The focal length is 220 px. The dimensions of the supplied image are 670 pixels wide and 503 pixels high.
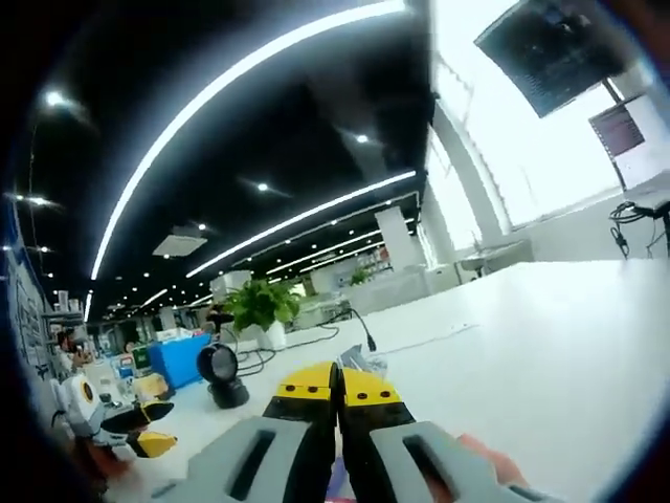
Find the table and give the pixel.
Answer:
(544, 346)

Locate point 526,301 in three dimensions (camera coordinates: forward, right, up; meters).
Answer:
(0.391, 0.418, -0.098)

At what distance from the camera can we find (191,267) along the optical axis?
442.5 cm

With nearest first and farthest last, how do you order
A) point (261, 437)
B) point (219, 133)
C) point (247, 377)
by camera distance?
point (261, 437)
point (247, 377)
point (219, 133)

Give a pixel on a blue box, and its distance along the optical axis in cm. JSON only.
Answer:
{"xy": [178, 356], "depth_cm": 50.7}

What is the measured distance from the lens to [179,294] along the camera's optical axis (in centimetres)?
477.2

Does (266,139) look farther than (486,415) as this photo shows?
Yes

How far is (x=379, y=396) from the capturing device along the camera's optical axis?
0.246 feet

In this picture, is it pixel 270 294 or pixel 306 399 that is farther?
pixel 270 294

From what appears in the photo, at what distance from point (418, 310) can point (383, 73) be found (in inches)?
96.92

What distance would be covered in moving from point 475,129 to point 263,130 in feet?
7.559

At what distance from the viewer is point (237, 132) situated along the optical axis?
6.658ft

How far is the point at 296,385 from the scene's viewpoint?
0.082m

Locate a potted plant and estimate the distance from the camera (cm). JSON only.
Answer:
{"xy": [257, 304], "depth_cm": 83.7}

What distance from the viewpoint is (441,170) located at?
10.412 ft

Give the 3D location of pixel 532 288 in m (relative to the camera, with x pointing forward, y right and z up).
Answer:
(0.440, 0.494, -0.079)

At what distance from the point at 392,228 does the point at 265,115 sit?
400.3cm

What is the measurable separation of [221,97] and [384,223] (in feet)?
14.737

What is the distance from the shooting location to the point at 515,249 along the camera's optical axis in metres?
1.381

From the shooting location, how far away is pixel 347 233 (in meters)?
5.461

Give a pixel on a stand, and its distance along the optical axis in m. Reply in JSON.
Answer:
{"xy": [222, 377], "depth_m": 0.344}
